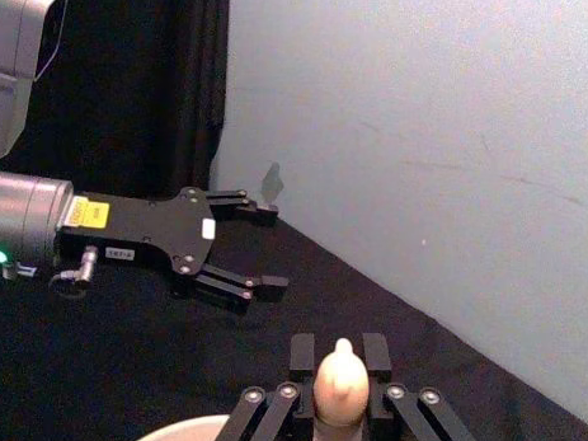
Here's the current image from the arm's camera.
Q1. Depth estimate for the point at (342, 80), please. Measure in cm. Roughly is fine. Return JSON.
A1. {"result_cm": 65}

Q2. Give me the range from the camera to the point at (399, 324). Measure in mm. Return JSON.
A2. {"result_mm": 526}

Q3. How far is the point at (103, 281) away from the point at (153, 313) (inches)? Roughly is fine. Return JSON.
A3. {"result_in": 3}

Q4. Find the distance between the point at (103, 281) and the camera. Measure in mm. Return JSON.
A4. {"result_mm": 538}

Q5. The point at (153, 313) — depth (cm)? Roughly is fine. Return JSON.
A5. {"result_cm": 49}

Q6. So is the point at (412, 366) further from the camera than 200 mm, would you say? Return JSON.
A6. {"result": true}

